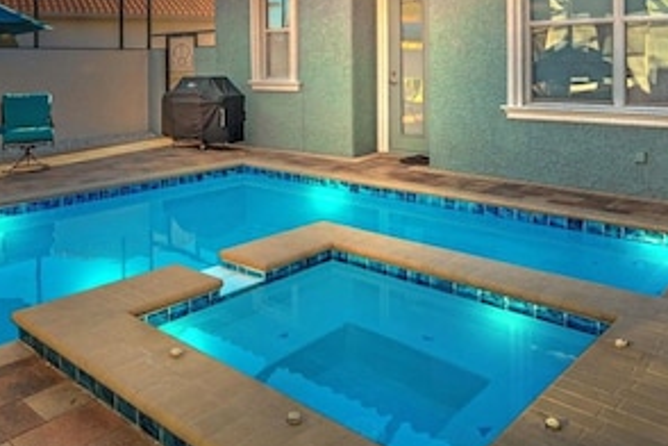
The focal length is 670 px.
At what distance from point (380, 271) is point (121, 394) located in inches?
114

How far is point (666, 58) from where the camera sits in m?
7.80

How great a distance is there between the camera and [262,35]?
11.4m

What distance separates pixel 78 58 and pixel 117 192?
188 inches

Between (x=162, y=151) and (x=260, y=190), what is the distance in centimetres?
285

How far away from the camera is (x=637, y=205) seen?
7.68m

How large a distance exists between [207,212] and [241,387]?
4980 millimetres

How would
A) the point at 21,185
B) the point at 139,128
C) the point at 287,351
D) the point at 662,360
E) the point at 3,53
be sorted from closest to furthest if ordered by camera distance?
the point at 662,360 < the point at 287,351 < the point at 21,185 < the point at 3,53 < the point at 139,128

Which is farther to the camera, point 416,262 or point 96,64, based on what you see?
point 96,64

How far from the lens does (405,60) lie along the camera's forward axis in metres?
10.6

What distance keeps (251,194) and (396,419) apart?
5.58 m

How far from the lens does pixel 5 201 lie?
7.21 meters

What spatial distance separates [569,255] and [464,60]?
11.6 ft

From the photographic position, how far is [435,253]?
5630mm

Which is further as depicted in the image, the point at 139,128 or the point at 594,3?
the point at 139,128

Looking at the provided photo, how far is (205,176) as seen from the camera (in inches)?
372

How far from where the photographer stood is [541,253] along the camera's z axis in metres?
6.66

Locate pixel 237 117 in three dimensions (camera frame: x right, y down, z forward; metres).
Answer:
(-1.71, -1.84, 11.38)

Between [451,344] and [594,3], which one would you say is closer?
[451,344]

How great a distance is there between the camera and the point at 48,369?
351cm

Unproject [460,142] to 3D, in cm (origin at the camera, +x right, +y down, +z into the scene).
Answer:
(161, -111, 933)

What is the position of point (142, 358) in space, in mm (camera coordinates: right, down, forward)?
(-1004, 695, 3410)

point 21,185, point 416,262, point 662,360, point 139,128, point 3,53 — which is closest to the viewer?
point 662,360
